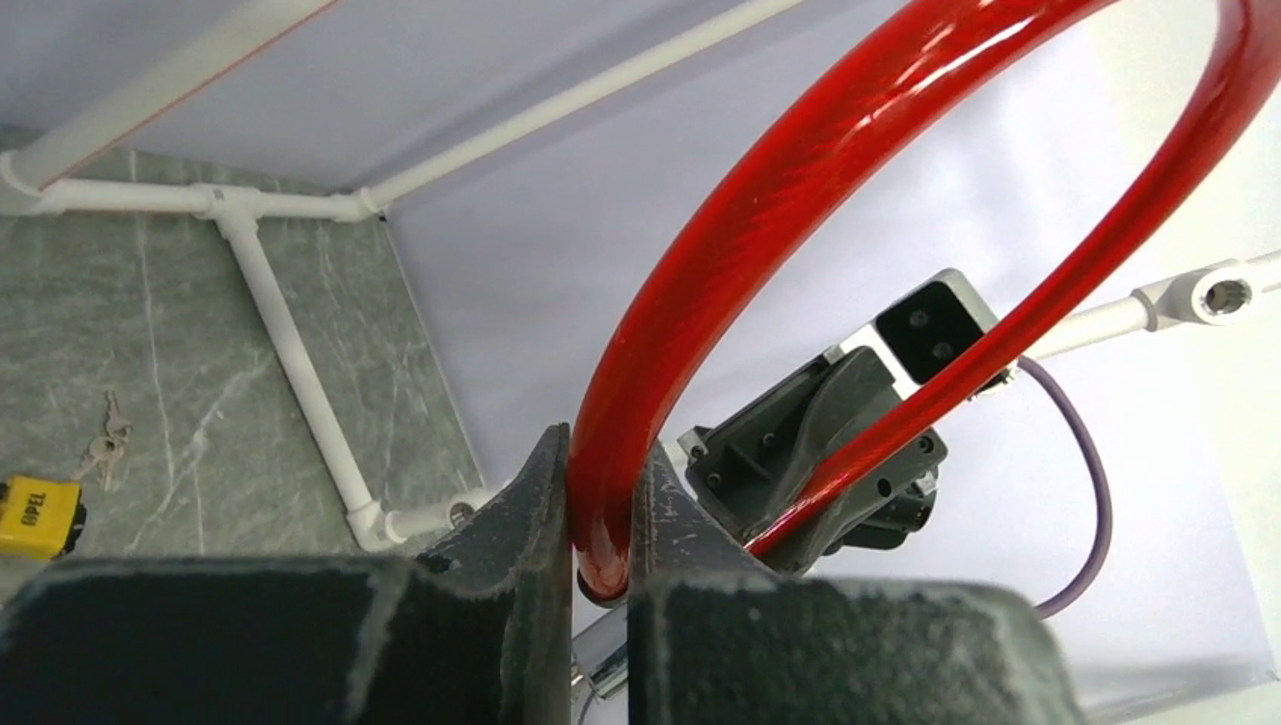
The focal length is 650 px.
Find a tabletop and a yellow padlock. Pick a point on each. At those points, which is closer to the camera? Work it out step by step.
Tabletop: at (197, 378), depth ≈ 56.7 cm
Yellow padlock: at (38, 515), depth ≈ 40.8 cm
Comparison: 40.8 < 56.7
Closer to the camera: yellow padlock
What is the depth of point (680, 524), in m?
0.09
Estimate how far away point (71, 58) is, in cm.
46.4
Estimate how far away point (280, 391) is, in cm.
64.6
